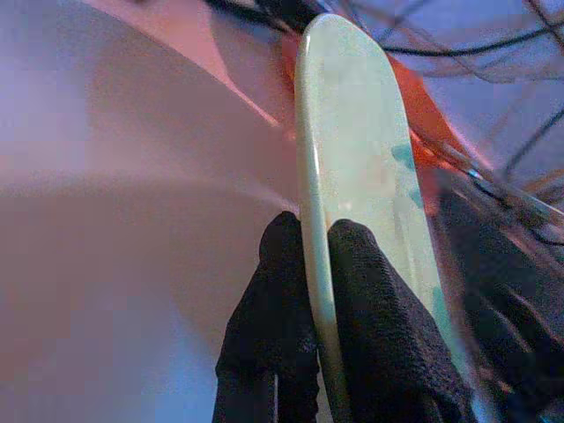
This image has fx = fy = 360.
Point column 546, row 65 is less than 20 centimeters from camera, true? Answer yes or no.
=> No.
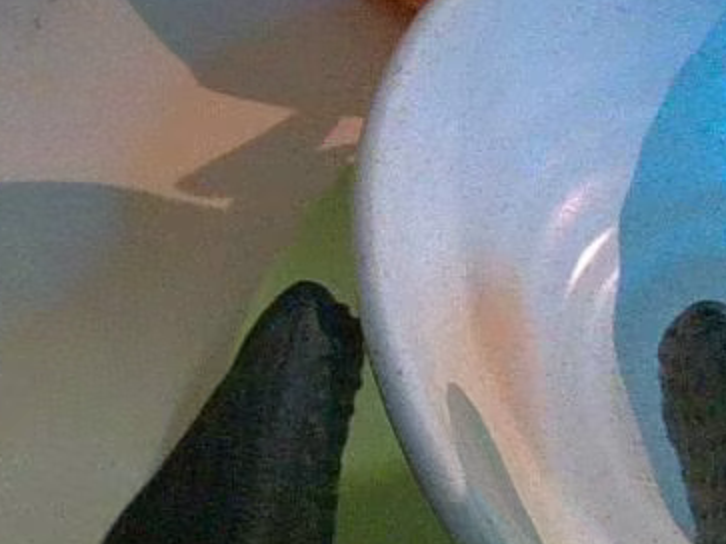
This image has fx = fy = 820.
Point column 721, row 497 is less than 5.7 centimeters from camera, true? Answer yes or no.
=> No.
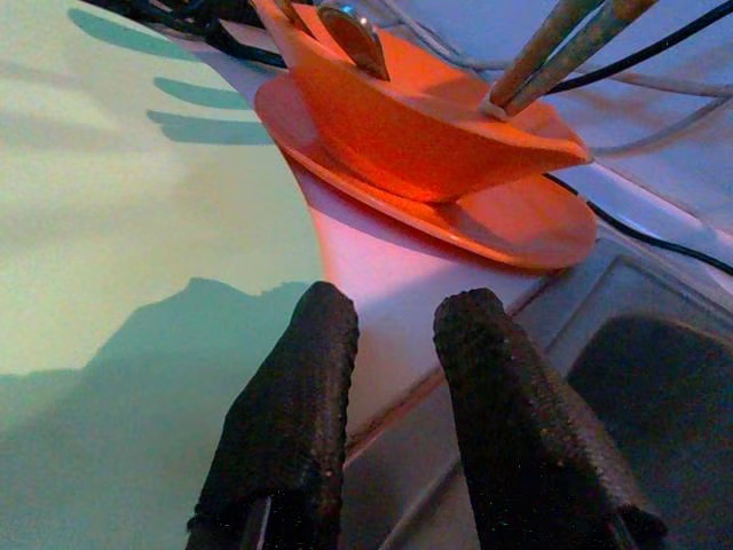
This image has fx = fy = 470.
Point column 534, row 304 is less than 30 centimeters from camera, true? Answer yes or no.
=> Yes.
